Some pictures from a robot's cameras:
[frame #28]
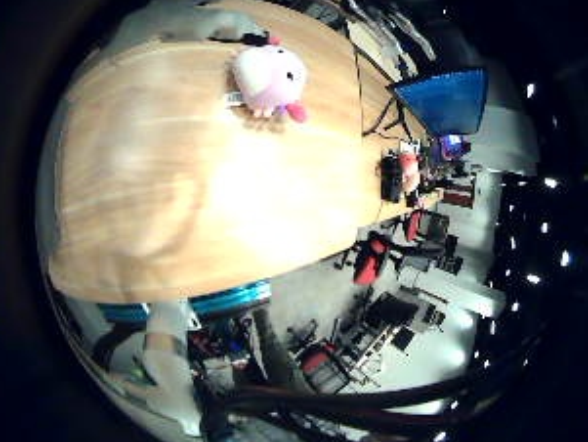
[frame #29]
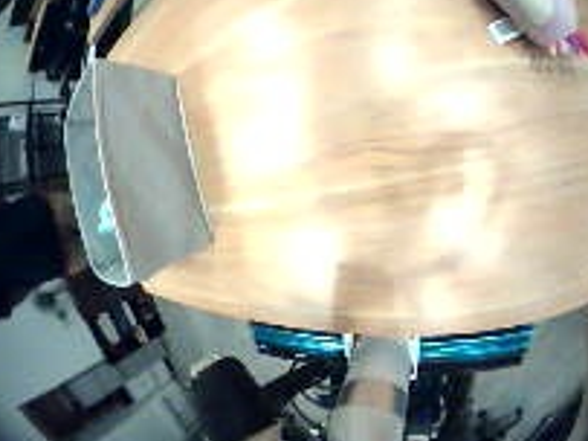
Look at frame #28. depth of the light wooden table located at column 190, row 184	201 mm
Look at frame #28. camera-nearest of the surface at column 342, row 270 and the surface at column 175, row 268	the surface at column 175, row 268
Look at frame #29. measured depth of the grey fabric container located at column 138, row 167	246 mm
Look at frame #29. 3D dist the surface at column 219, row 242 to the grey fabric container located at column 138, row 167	181 mm
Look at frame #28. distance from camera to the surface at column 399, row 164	543 mm
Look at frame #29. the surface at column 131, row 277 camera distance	228 mm
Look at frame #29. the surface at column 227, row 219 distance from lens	343 mm
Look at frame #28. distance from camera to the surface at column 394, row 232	2111 mm
